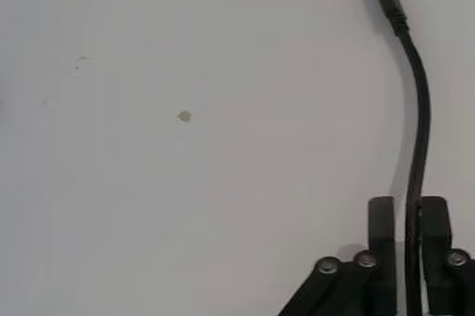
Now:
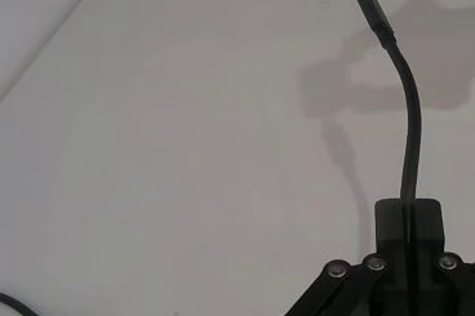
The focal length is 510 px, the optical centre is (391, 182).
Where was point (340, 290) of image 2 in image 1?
on the gripper
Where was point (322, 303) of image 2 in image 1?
on the gripper
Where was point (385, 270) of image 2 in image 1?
on the gripper
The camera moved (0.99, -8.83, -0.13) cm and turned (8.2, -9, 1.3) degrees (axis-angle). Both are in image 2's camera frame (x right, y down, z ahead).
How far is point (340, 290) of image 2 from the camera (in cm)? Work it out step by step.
Match in image 1: it moves with the camera, so can't triangulate
Depth ≈ 14.9 cm
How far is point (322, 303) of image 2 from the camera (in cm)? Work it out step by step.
Match in image 1: it moves with the camera, so can't triangulate
Depth ≈ 14.5 cm
